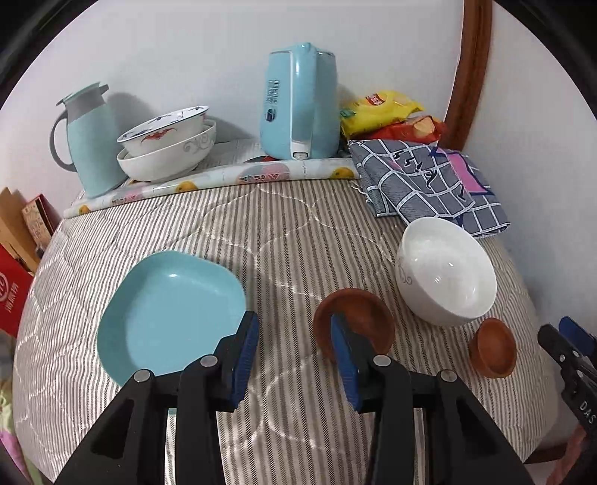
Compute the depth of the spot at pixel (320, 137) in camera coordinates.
From the viewpoint of this photo, the spot at pixel (320, 137) is 33.1 centimeters away.

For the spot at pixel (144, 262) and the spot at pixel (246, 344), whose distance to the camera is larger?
Seen from the camera, of the spot at pixel (144, 262) and the spot at pixel (246, 344) the further one is the spot at pixel (144, 262).

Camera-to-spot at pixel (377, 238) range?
The range from the camera to the spot at pixel (377, 238) is 27.9 centimeters.

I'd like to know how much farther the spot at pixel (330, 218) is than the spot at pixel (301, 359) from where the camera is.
Behind the spot at pixel (301, 359), at a greater camera distance, sits the spot at pixel (330, 218), by 10.9 centimeters.

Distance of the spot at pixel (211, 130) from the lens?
The distance between the lens and the spot at pixel (211, 130) is 32.1 centimeters.

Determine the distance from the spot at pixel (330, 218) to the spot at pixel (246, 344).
The real-world distance between the spot at pixel (330, 218) and the spot at pixel (246, 344) is approximately 23.7 centimeters.

